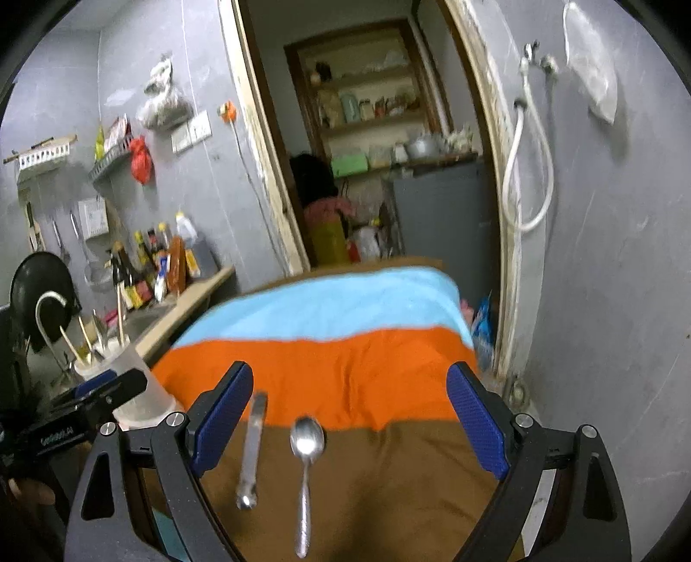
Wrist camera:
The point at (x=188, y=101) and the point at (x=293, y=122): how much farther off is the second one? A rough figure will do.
43 in.
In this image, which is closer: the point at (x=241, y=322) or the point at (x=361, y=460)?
The point at (x=361, y=460).
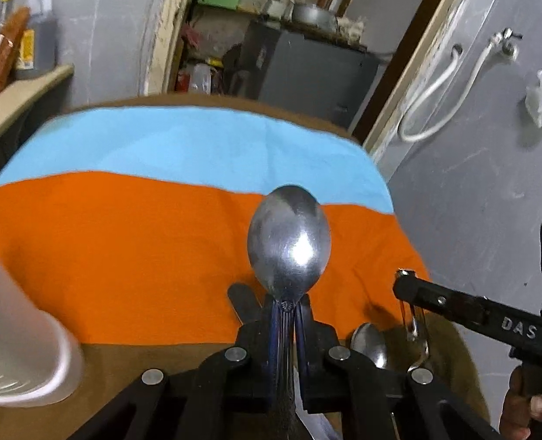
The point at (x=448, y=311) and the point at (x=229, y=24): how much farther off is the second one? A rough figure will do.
53 in.
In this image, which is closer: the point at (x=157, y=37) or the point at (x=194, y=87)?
The point at (x=157, y=37).
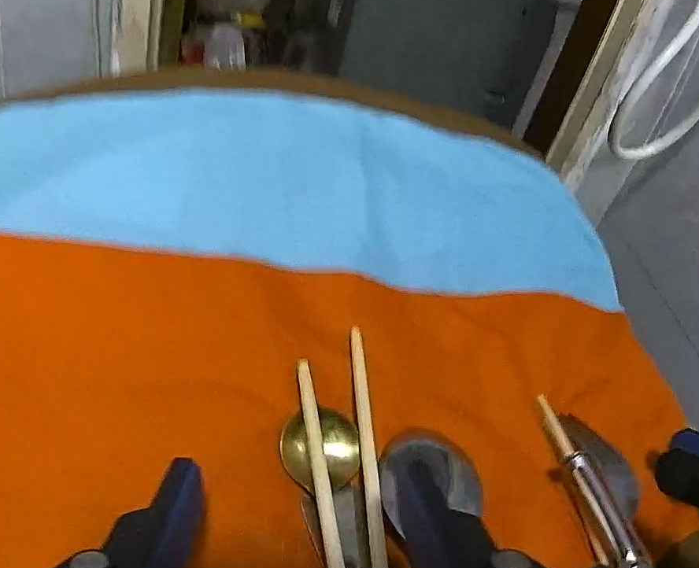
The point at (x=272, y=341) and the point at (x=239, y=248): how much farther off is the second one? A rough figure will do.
1 in.
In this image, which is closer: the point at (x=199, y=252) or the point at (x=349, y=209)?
The point at (x=199, y=252).
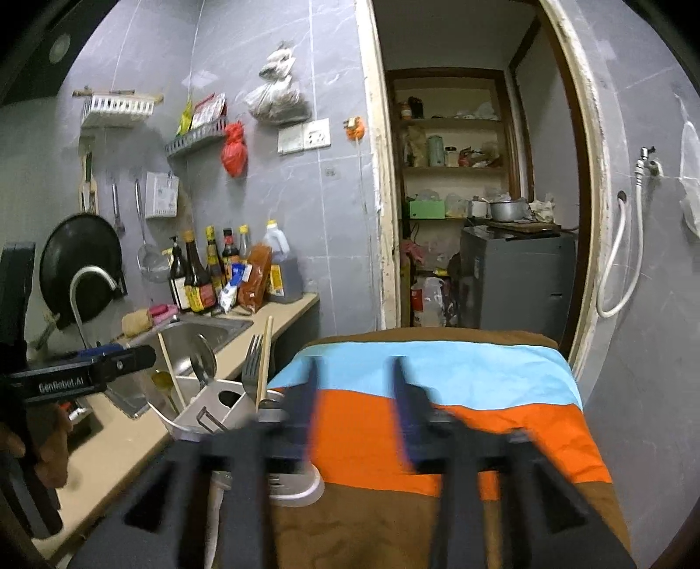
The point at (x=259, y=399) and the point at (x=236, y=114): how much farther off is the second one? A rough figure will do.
20 in.
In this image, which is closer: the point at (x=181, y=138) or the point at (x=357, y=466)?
The point at (x=357, y=466).
